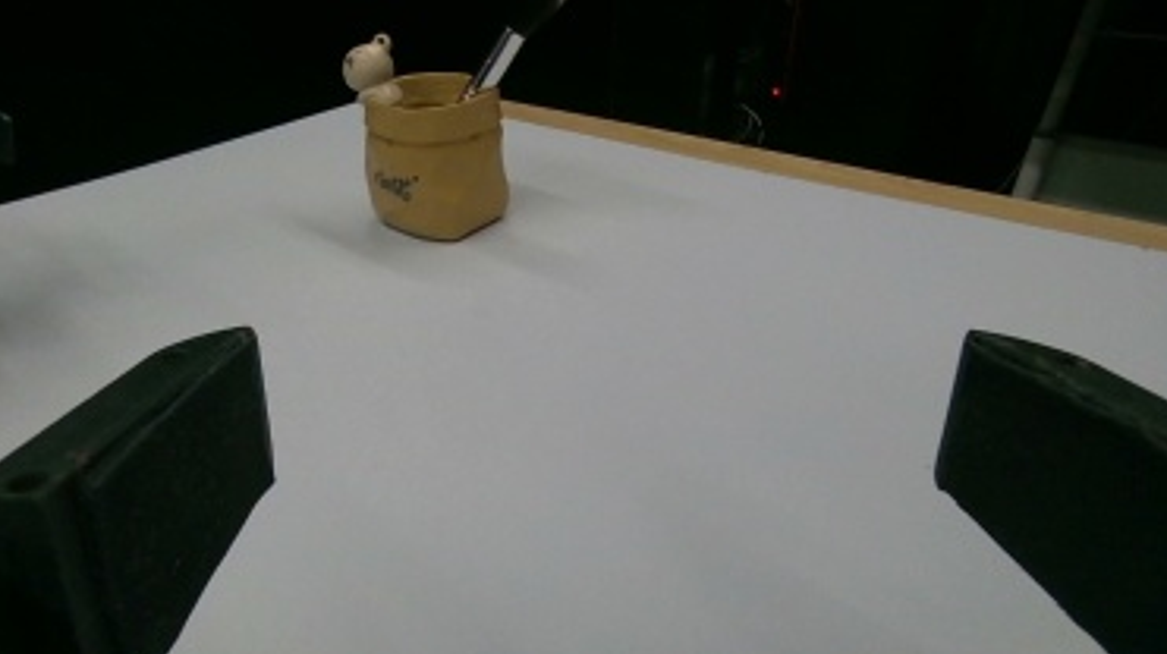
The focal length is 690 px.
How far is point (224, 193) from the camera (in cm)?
46.5
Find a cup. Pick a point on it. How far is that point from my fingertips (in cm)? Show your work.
Where the fingertips would meet: at (594, 363), depth: about 11.2 cm
Cup: at (435, 180), depth: about 36.9 cm
Ahead = object depth - fingertip depth = 36.9 - 11.2 = 25.7 cm
Right of the fingertips: about -6.5 cm
Down from the fingertips: about -8.4 cm
Straight-line distance = sqrt(ahead^2 + right^2 + down^2) = sqrt(25.7^2 + (-6.5)^2 + (-8.4)^2) = 27.8 cm
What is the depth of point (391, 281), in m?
0.353
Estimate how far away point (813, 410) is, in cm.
25.2
